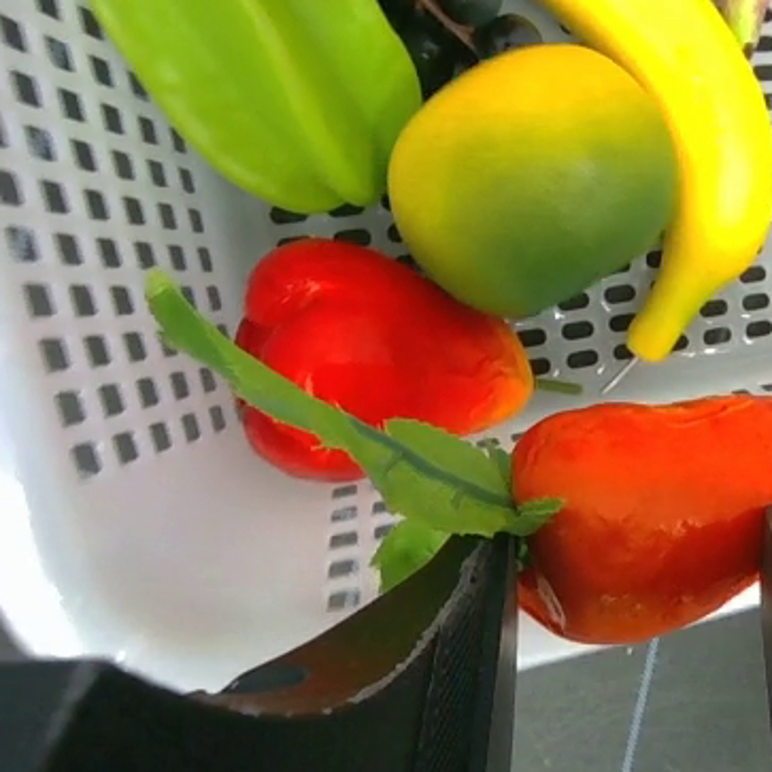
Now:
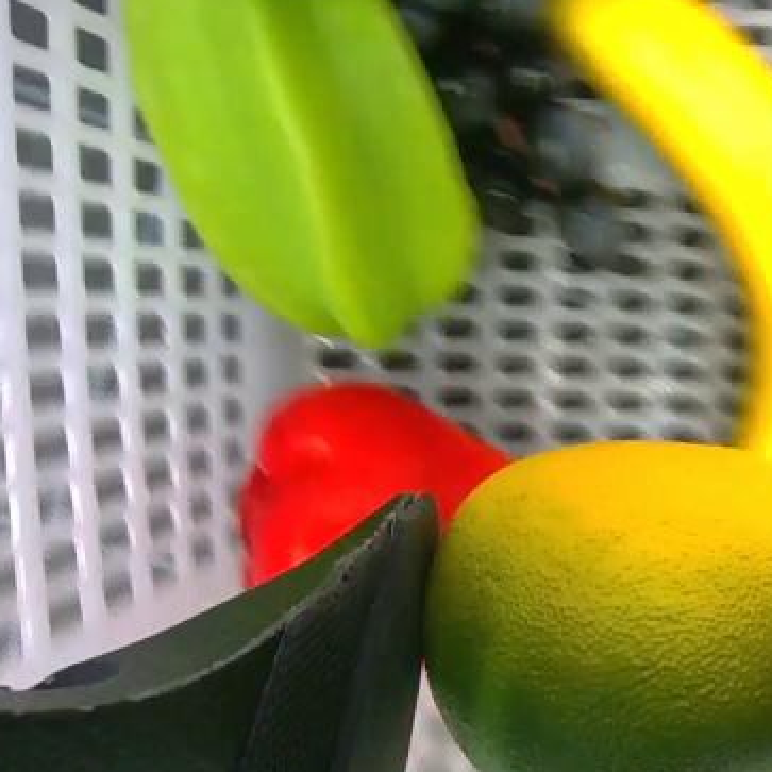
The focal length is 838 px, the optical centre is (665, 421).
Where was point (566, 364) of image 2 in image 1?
hidden
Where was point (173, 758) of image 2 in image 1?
on the gripper
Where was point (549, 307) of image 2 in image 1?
hidden
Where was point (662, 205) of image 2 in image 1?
hidden
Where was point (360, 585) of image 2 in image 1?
on the gripper
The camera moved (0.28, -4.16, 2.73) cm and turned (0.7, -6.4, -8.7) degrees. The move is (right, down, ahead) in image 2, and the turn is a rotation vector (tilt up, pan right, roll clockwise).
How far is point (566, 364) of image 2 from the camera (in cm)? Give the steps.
Same point in image 1: hidden, so can't triangulate
Depth by eye ≈ 23.3 cm
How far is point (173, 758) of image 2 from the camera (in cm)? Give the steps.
Same point in image 1: it moves with the camera, so can't triangulate
Depth by eye ≈ 6.5 cm
